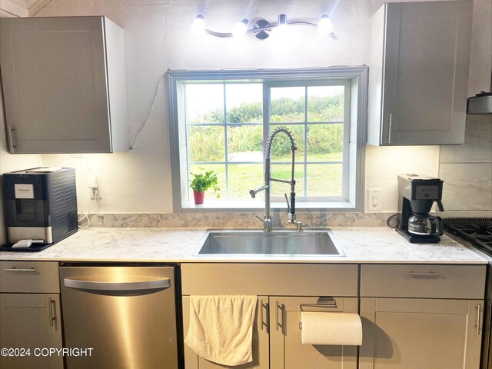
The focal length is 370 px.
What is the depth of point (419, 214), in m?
2.043
